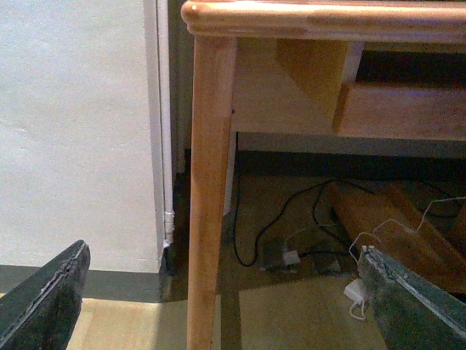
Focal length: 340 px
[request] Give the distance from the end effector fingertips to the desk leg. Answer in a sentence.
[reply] From the end effector fingertips to the desk leg it is 238 mm.
